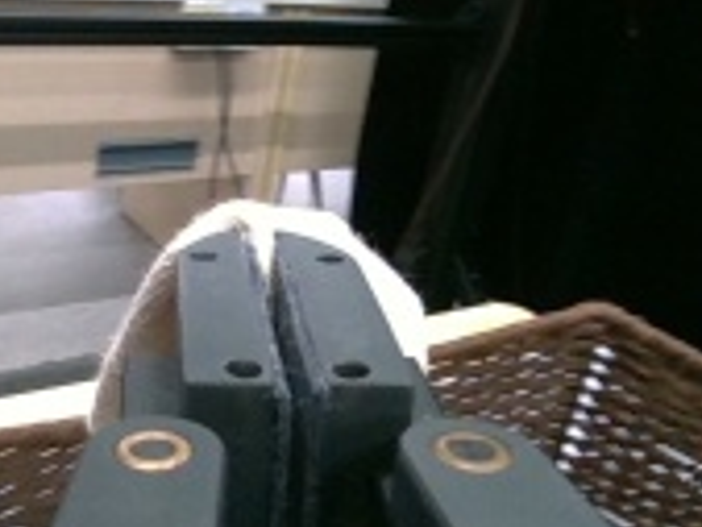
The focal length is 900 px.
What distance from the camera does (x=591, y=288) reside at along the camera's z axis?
1.770 metres

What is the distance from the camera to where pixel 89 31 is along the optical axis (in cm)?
116.0

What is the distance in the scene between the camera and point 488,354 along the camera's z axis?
0.477m

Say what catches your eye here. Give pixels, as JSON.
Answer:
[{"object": "pale fabric", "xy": [392, 300]}]

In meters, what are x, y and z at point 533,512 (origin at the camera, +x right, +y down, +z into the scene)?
(0.013, 0.018, 0.069)

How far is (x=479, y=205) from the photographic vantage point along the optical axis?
5.735 feet

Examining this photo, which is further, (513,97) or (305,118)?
(305,118)

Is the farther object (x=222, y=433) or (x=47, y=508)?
(x=47, y=508)

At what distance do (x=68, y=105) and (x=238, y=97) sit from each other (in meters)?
0.354

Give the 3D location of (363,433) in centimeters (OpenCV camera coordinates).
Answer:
(0.1, 1.5, 8.2)

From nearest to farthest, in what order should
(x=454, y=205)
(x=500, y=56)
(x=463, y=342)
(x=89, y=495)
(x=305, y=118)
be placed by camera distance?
(x=89, y=495)
(x=463, y=342)
(x=500, y=56)
(x=454, y=205)
(x=305, y=118)

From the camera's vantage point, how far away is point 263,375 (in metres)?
0.082

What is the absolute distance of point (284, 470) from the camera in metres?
0.084

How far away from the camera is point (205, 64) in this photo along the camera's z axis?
1650mm

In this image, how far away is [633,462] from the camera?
520 millimetres

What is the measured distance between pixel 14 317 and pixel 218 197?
483mm

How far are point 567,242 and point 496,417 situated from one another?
131.1 cm

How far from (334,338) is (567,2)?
5.727ft
